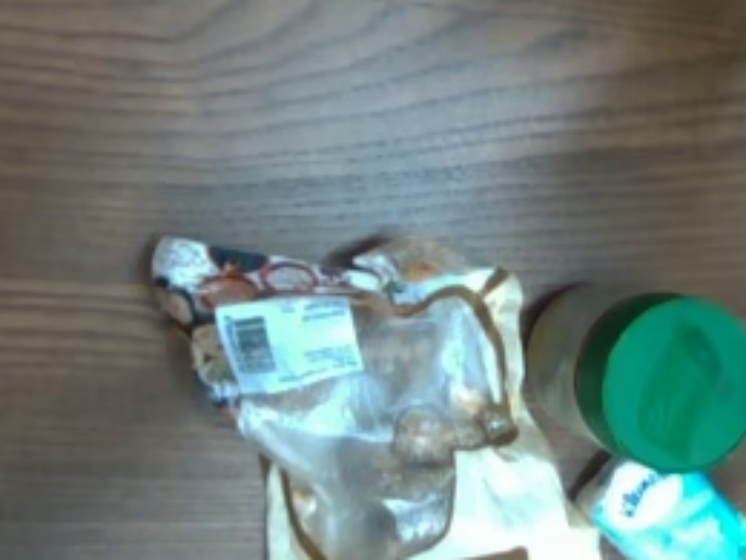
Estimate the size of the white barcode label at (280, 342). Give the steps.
Actual size ≈ 4.8 cm
Endpoints: (226, 354), (353, 328)
Size in pixels = √((353 − 226)² + (354 − 328)²) = 130 px
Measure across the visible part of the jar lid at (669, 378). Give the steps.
Actual size ≈ 6.4 cm
Endpoints: (669, 297), (669, 469)
Size in pixels = 469 − 297 = 172 px
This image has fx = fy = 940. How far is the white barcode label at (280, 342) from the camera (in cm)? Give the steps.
Distance = focal length × actual size / size in pixels = 940 × 4.8 / 130 = 34.7 cm
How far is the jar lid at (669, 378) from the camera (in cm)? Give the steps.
Distance = focal length × actual size / size in pixels = 940 × 6.4 / 172 = 35.0 cm
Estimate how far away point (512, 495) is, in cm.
38.3
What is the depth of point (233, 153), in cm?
37.7
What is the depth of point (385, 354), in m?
0.363
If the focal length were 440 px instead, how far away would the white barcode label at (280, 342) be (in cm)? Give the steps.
Distance = focal length × actual size / size in pixels = 440 × 4.8 / 130 = 16.2 cm
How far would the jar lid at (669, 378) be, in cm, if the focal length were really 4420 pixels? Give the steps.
Distance = focal length × actual size / size in pixels = 4420 × 6.4 / 172 = 164.5 cm
